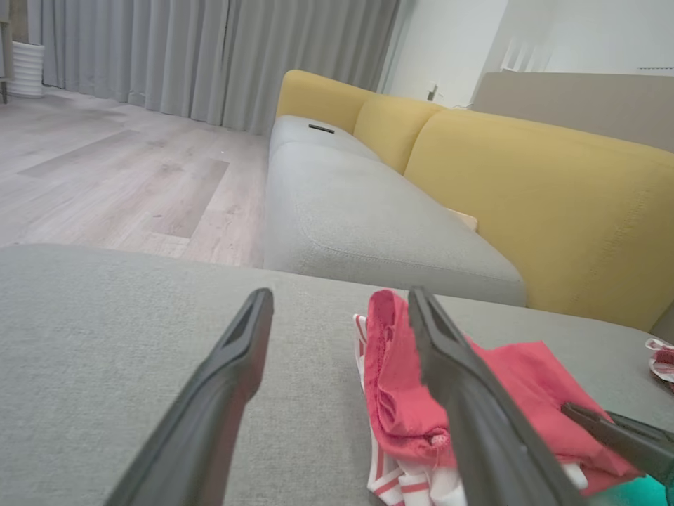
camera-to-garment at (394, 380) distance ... 8.6 inches
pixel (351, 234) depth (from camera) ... 26.9 inches
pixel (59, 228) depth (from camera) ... 41.2 inches
